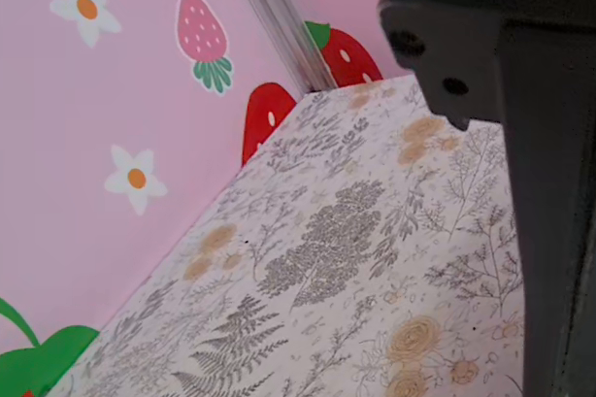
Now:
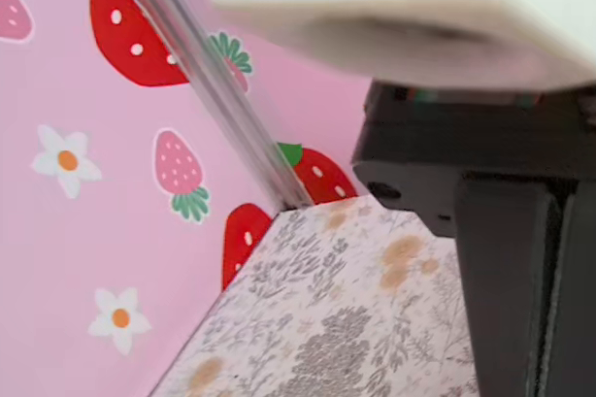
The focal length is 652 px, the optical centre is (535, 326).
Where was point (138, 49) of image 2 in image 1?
out of view
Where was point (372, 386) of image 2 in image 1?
[379, 253]
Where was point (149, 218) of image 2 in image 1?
[169, 81]
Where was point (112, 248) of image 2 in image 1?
[130, 106]
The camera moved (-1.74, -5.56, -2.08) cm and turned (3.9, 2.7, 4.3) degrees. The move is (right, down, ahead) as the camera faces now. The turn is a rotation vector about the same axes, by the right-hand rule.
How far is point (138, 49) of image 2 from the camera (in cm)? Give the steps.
In image 1: out of view, so can't triangulate
Depth by eye ≈ 71.1 cm
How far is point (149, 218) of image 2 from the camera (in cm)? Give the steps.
In image 1: (169, 81)
Lens distortion: small, but non-square pixels can throw off triangulation
Depth by eye ≈ 70.3 cm
